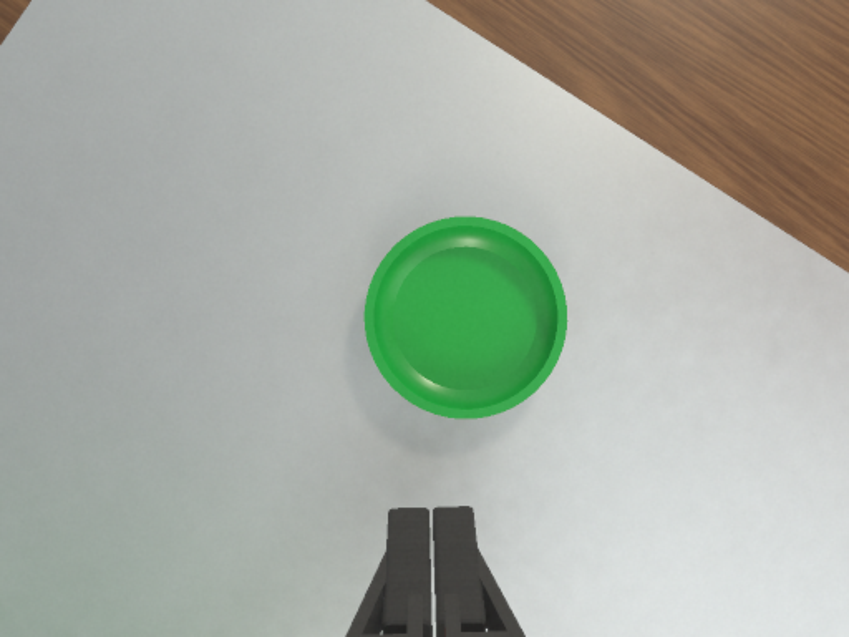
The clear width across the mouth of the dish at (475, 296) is 6 cm.
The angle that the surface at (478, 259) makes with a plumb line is 90 degrees.
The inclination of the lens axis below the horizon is 87 degrees.
